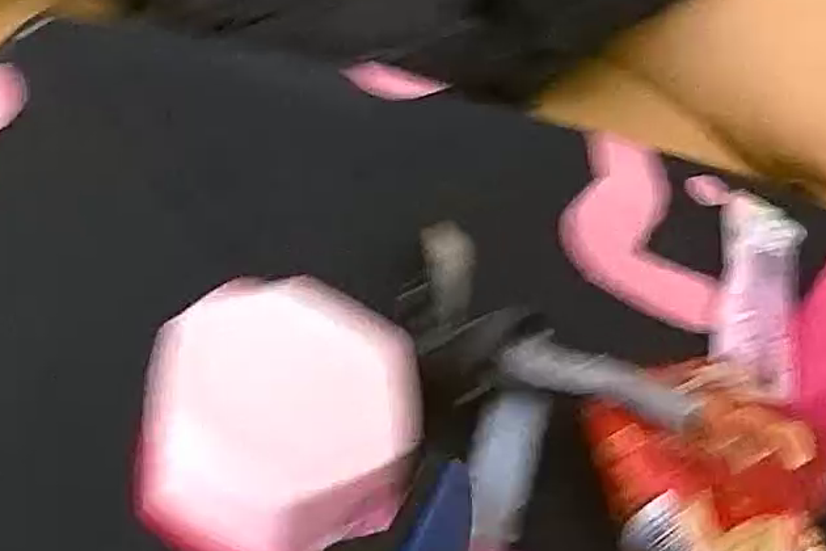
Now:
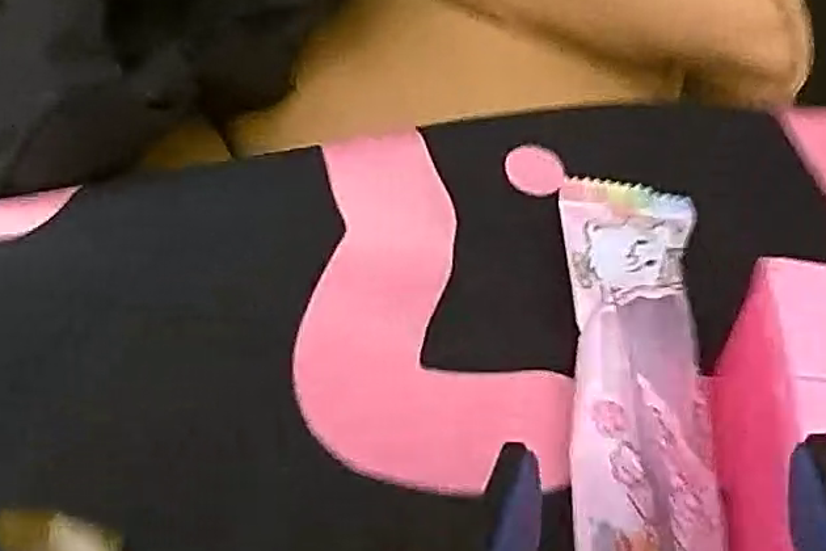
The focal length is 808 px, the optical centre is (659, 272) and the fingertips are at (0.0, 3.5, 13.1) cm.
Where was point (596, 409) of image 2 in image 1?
[736, 296]
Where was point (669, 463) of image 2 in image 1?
[773, 336]
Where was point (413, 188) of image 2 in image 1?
[638, 171]
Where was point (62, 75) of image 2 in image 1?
[449, 21]
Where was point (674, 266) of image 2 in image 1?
[793, 246]
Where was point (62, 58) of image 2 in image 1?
[450, 12]
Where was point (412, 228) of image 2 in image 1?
[636, 188]
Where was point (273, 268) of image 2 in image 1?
[547, 175]
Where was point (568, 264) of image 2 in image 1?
[723, 234]
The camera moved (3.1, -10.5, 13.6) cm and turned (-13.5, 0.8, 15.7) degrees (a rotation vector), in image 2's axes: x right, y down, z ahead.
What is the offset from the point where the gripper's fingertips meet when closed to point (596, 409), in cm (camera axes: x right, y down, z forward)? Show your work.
In image 1: (736, 296)
Lens distortion: small
With the camera's turn undone = (736, 296) rotated by (13.5, -0.8, -15.7) degrees = (704, 85)
Parallax in y = 85 − 409 = -324 px
Pixels from centre = 85 − 272 = -187 px
Depth = (focal length × move down − pixels from centre × move ahead) ÷ parallax = (808 × (-10.5) − (-187) × 13.6) ÷ (-324) = (-8484 − (-2543.2)) ÷ (-324) = -5940.8 ÷ (-324) = 18.3 cm
Right of the camera = (x − centre x) × depth ÷ focal length = (596 − 659) × 18.3 ÷ 808 = -1.4 cm
Down from the camera = (y − centre y) × depth ÷ focal length = (409 − 272) × 18.3 ÷ 808 = 3.1 cm
Offset = (right, down, depth) − fingertips = (-1.4, 3.1, 18.3) − (0.0, 3.5, 13.1) = (-1.4, -0.4, 5.2) cm
Would closing now pinch that exact spot? no
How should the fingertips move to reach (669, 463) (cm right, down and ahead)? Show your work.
In image 1: (773, 336)
Lens distortion: small
With the camera's turn undone = (773, 336) rotated by (13.5, -0.8, -15.7) degrees = (750, 115)
Parallax in y = 115 − 463 = -348 px
Pixels from centre = 115 − 272 = -157 px
Depth = (focal length × move down − pixels from centre × move ahead) ÷ parallax = (808 × (-10.5) − (-157) × 13.6) ÷ (-348) = (-8484 − (-2135.2)) ÷ (-348) = -6348.8 ÷ (-348) = 18.2 cm
Right of the camera = (x − centre x) × depth ÷ focal length = (669 − 659) × 18.2 ÷ 808 = 0.2 cm
Down from the camera = (y − centre y) × depth ÷ focal length = (463 − 272) × 18.2 ÷ 808 = 4.3 cm
Offset = (right, down, depth) − fingertips = (0.2, 4.3, 18.2) − (0.0, 3.5, 13.1) = (0.2, 0.8, 5.1) cm
Would closing now pinch that exact spot? no
